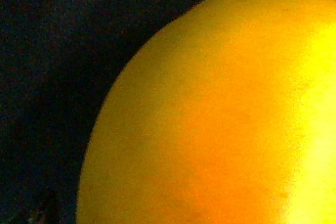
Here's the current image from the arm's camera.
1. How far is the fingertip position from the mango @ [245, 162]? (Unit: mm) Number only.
41
